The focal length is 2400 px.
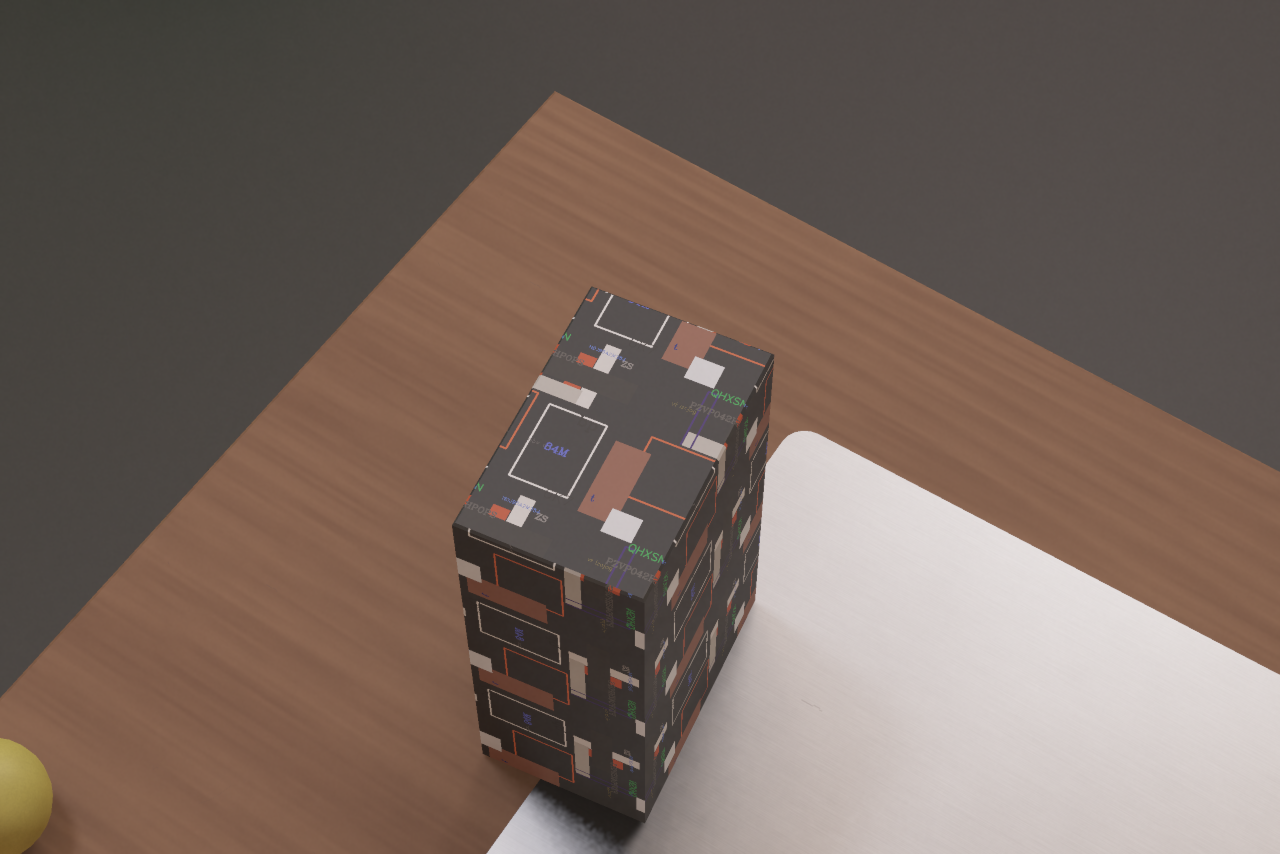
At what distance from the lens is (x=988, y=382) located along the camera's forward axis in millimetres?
940

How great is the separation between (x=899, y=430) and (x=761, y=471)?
0.139 metres

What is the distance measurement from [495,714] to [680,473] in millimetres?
139

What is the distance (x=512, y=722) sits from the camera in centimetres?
81.9

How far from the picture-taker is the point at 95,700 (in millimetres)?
867

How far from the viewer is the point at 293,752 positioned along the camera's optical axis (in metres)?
0.855

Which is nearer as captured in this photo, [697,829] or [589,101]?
[697,829]

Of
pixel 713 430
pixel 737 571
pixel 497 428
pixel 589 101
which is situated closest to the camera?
pixel 713 430

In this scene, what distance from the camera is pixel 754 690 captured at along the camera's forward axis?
2.846 ft

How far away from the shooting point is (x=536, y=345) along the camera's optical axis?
0.951 m

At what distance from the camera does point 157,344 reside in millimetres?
1728

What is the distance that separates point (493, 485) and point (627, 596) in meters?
0.055

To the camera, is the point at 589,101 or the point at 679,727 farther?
the point at 589,101

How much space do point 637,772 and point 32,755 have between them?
208 millimetres

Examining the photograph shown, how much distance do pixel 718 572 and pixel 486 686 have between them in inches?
3.42

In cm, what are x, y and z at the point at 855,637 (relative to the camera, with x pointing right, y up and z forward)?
(7.9, -7.7, 87.9)

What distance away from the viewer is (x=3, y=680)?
5.190 ft

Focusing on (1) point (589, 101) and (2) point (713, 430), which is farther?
(1) point (589, 101)

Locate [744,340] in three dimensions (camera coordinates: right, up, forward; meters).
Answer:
(0.041, 0.034, 0.952)

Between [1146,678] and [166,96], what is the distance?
1.180m

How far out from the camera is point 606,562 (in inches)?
27.98

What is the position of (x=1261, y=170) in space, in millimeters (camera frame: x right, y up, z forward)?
(469, 194, 1812)

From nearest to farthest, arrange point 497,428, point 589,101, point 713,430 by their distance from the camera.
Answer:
point 713,430 → point 497,428 → point 589,101
